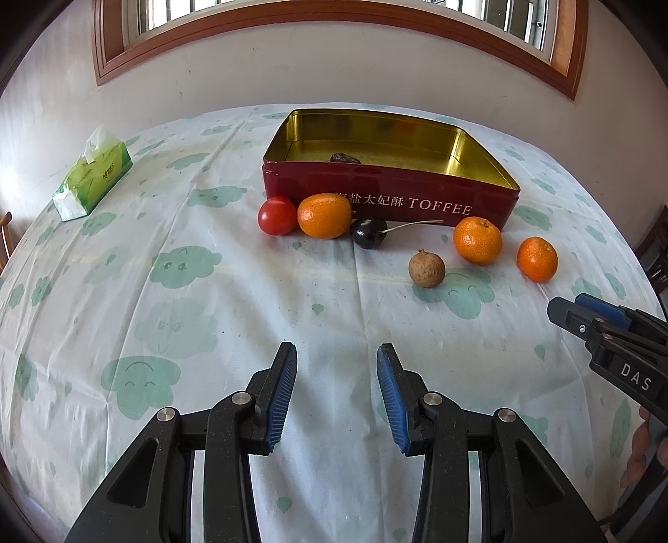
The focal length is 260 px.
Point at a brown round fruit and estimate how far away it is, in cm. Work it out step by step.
Position in the image: (425, 266)
Endpoints: (420, 286), (432, 253)
Apparent size = sqrt((432 - 420)**2 + (286 - 253)**2) = 35 px
Physical size ~ 2.3 cm
Depth = focal length * physical size / apparent size = 260 * 2.3 / 35 = 17.1 cm
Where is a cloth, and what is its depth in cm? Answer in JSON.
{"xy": [135, 308], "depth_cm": 14.9}
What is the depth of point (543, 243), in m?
0.169
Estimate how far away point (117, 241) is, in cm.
19.2
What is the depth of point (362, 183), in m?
0.187
